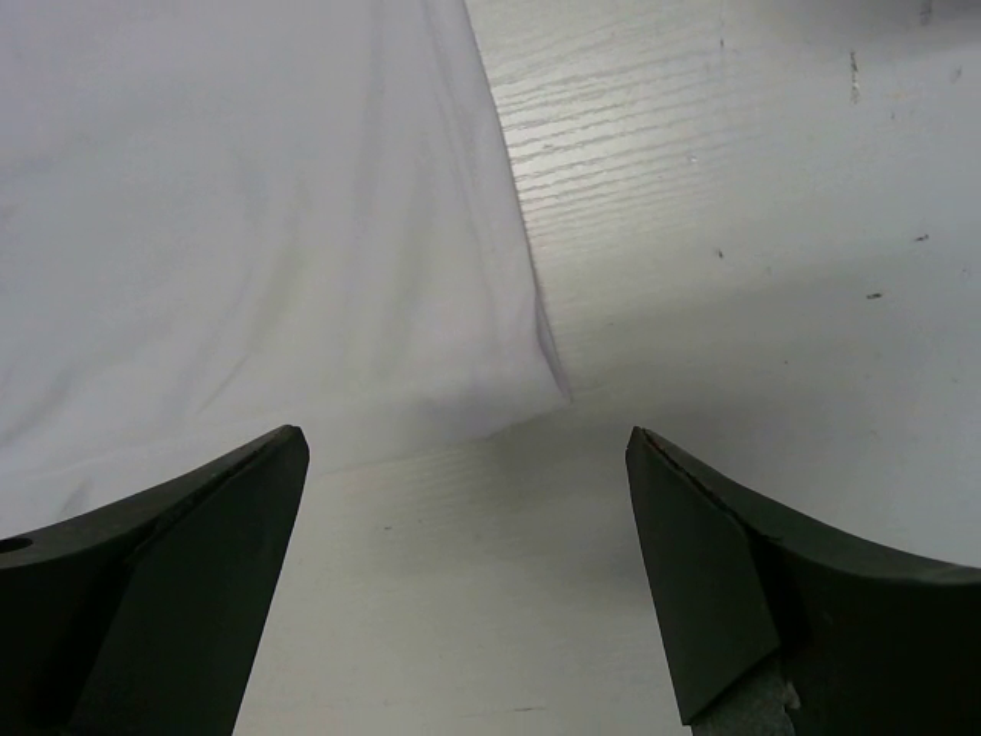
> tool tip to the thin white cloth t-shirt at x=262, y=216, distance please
0.134 m
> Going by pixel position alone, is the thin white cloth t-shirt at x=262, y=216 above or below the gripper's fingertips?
above
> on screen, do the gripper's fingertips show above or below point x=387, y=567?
above
